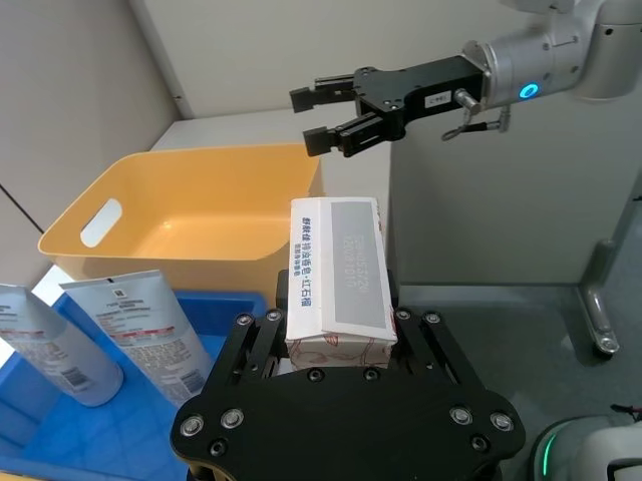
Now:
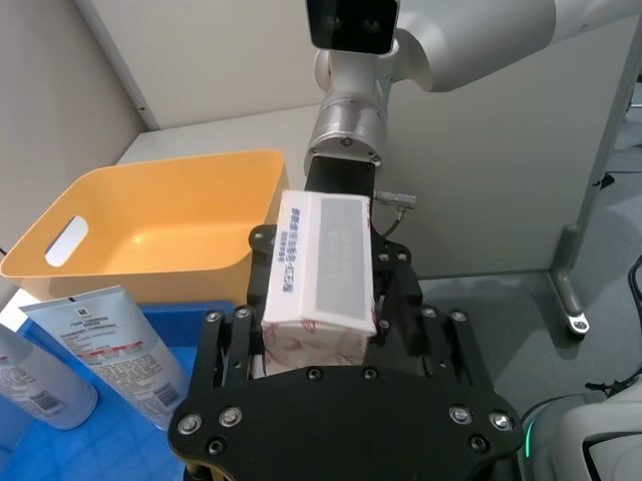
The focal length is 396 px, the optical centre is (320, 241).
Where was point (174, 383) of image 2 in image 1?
[201, 370]
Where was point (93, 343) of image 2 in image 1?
[127, 324]
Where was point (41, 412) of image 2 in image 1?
[70, 387]
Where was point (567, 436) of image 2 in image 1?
[589, 458]
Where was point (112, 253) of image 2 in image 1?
[144, 237]
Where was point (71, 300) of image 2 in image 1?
[110, 280]
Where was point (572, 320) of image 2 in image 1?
[600, 338]
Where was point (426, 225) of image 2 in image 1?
[454, 231]
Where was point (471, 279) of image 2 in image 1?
[496, 288]
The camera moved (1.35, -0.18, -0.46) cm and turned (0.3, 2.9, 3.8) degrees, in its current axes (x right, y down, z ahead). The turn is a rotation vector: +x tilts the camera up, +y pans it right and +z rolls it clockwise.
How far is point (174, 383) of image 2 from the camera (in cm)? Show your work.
Match in image 1: (201, 370)
Lens distortion: small
Without the rotation = (201, 370) rotated by (-0.3, -2.9, -3.8) degrees = (188, 383)
Disparity in x = 188 - 174 = 14 px
Pixels from centre = 188 - 320 = -132 px
Depth = (focal length * move right - pixels from centre * move ahead) / disparity = (396 * 1.35 - (-132) * (-0.46)) / 14 = (534.6 - 60.72) / 14 = 473.88 / 14 = 33.8 cm
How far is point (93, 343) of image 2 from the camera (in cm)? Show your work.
Match in image 1: (127, 324)
Lens distortion: small
Without the rotation = (127, 324) rotated by (-0.3, -2.9, -3.8) degrees = (108, 342)
Disparity in x = 108 - 93 = 15 px
Pixels from centre = 108 - 320 = -212 px
Depth = (focal length * move right - pixels from centre * move ahead) / disparity = (396 * 1.35 - (-212) * (-0.46)) / 15 = (534.6 - 97.52) / 15 = 437.08 / 15 = 29.1 cm
